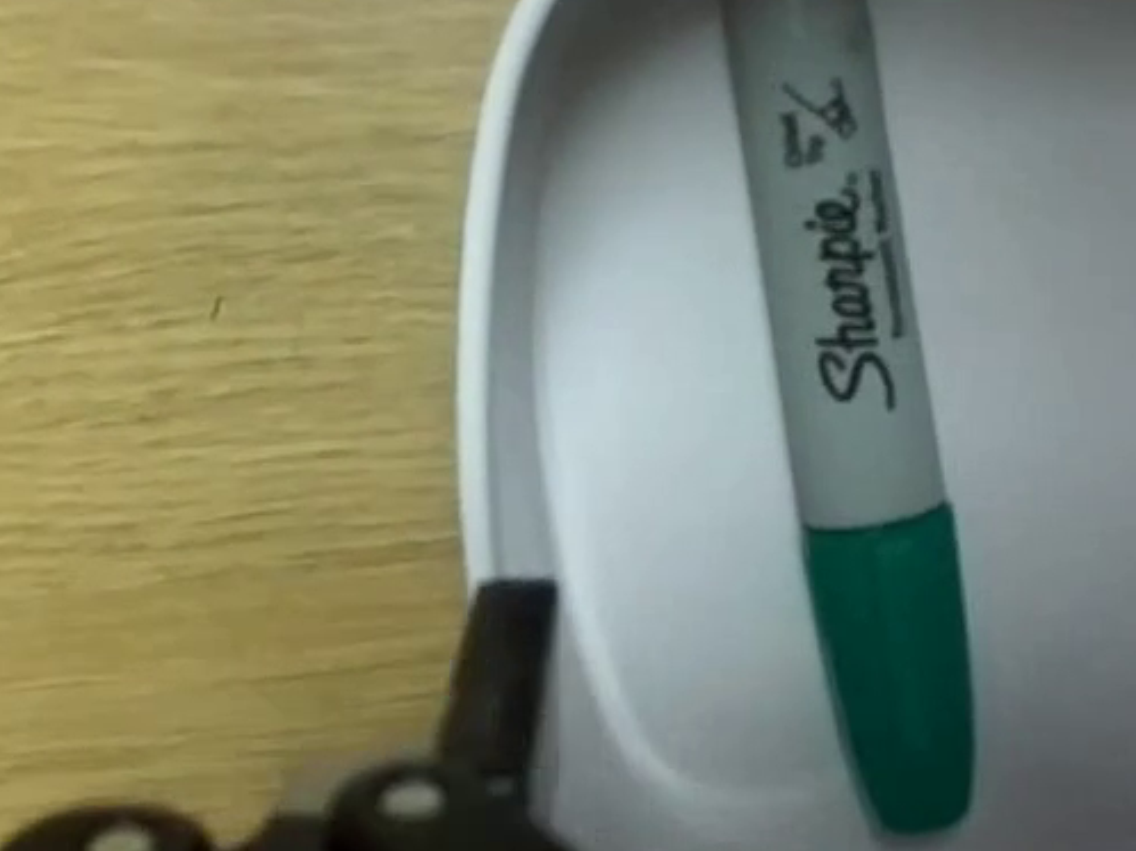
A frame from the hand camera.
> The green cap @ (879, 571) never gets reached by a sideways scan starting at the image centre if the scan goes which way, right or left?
left
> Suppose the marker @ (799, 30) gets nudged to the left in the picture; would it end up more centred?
yes
